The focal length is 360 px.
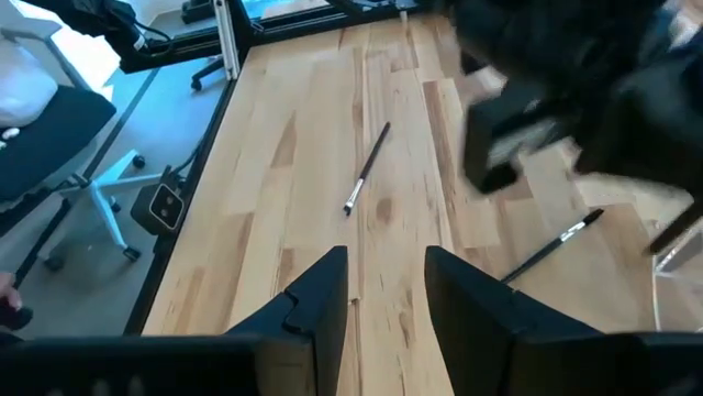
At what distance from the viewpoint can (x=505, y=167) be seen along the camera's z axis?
18.8cm

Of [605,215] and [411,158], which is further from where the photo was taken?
[411,158]

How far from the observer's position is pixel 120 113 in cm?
226.6

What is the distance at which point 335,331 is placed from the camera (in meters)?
0.078

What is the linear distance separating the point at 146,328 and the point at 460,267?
37.2cm

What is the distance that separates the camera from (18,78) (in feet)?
4.182

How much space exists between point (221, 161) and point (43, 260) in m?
1.628

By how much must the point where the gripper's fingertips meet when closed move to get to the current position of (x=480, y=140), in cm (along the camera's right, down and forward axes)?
(4.4, -4.4, 4.8)

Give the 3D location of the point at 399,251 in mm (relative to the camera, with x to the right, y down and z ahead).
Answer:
(41, 51, 350)

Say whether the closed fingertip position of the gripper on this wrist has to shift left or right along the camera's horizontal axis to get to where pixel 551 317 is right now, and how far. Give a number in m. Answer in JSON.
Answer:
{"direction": "right", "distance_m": 0.025}

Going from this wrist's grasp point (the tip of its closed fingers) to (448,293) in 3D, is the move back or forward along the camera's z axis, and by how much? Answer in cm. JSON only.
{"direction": "back", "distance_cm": 2.4}

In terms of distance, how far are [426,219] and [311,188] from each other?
0.143 m

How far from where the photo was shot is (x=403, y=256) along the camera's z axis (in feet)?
1.134

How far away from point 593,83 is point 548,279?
0.638 ft

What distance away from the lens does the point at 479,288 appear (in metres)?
0.076

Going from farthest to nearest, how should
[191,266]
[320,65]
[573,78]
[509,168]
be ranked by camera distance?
[320,65]
[191,266]
[509,168]
[573,78]

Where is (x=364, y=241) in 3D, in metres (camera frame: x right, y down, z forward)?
(0.006, 0.044, 0.366)

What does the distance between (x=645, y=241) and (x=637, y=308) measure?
6.6 cm

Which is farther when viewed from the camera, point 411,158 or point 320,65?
point 320,65

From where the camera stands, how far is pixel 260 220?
41.1cm

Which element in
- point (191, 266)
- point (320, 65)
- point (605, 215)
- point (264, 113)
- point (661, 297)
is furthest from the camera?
point (320, 65)

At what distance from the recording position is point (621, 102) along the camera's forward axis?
6.01 inches

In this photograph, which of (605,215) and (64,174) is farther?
(64,174)

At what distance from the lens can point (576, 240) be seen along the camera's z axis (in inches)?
12.63

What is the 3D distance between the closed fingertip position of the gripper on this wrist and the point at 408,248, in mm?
247

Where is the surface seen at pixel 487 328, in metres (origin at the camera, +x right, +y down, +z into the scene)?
(0.024, 0.025, 0.067)

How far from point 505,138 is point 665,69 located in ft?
0.256
